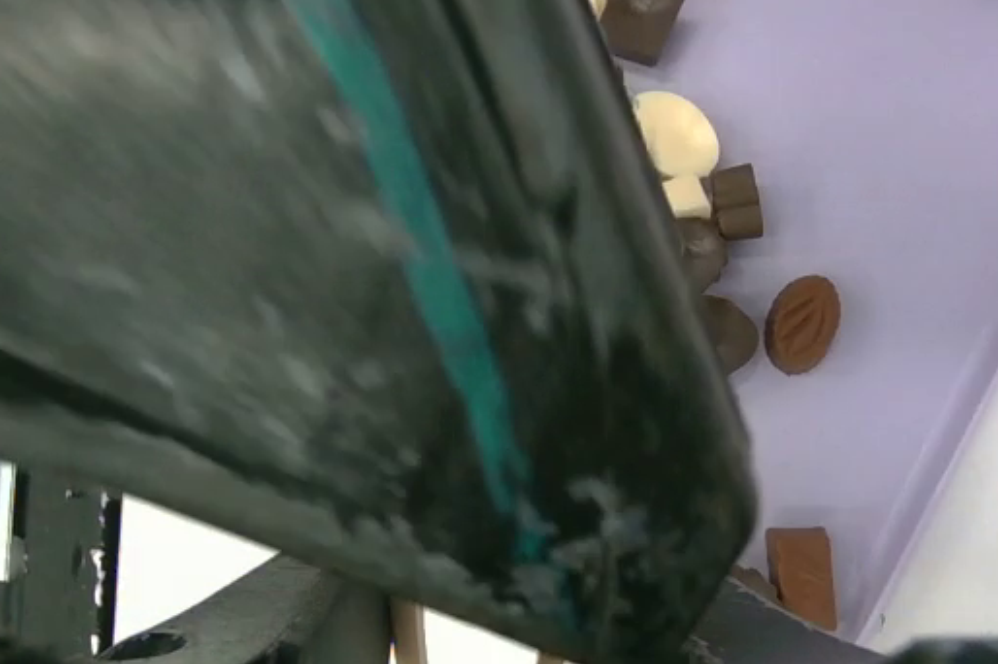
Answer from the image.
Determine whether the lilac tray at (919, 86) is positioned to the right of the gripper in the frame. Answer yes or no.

Yes.

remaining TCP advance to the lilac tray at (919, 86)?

~0.200 meters.

